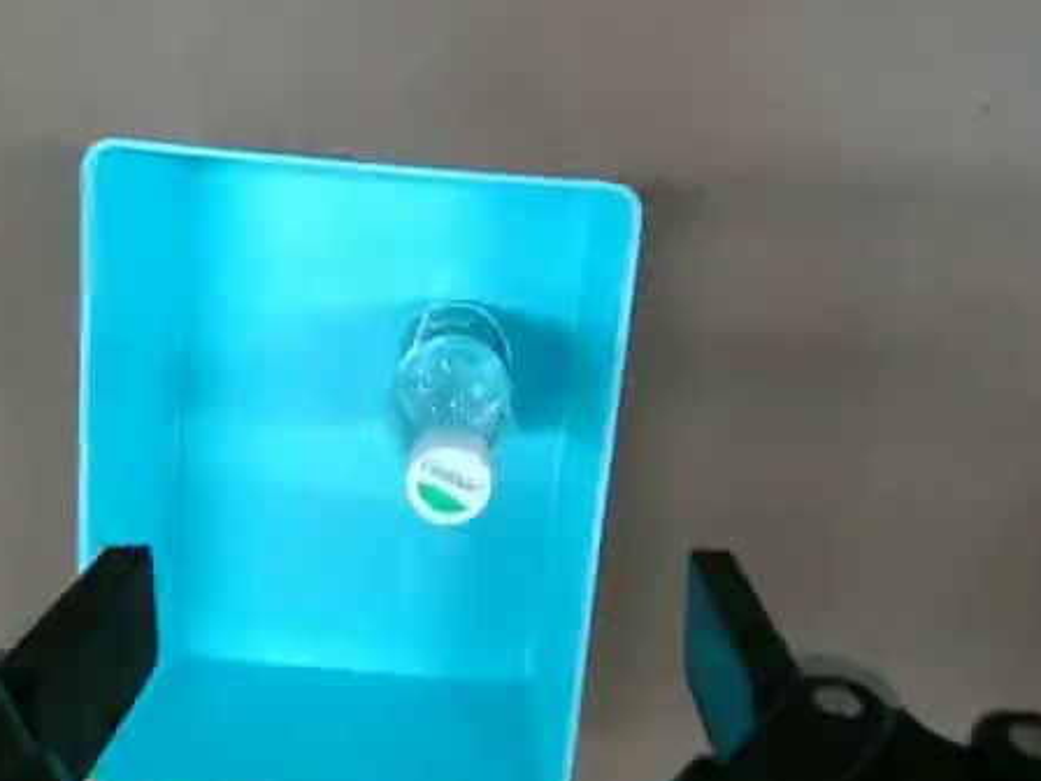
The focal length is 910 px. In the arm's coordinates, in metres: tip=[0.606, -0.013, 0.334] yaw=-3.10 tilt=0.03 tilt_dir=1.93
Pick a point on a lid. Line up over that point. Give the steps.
Lid: pixel (451, 479)
Spot straight below the gripper: (463, 271)
Error right in the picture: about -0.001 m
Error up in the picture: about -0.049 m
Picture right, in the arm's axes = (cos(yaw), sin(yaw)) = (cos(-3.10), sin(-3.10)) = (-0.999, -0.042)
Picture up, in the arm's axes = (-sin(yaw), cos(yaw)) = (0.042, -0.999)
Move = error right * picture right + error up * picture up = -0.001 * (-0.999, -0.042) + (-0.049) * (0.042, -0.999) = (-0.001, 0.049) m
Goal = tip + move = (0.606, -0.013) + (-0.001, 0.049) = (0.605, 0.036) m
Distance to move = sqrt((-0.001)^2 + 0.049^2) = 0.049 m
Already lined up (within 0.02 m)? 0.049 >= 0.02, so no
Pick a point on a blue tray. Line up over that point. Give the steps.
Blue tray: pixel (368, 658)
Spot straight below the gripper: (463, 271)
Error right in the picture: about -0.058 m
Error up in the picture: about -0.233 m
Picture right, in the arm's axes = (cos(yaw), sin(yaw)) = (cos(-3.10), sin(-3.10)) = (-0.999, -0.042)
Picture up, in the arm's axes = (-sin(yaw), cos(yaw)) = (0.042, -0.999)
Move = error right * picture right + error up * picture up = -0.058 * (-0.999, -0.042) + (-0.233) * (0.042, -0.999) = (0.048, 0.235) m
Goal = tip + move = (0.606, -0.013) + (0.048, 0.235) = (0.654, 0.222) m
Distance to move = sqrt(0.048^2 + 0.235^2) = 0.240 m
Already lined up (within 0.02 m)? 0.240 >= 0.02, so no
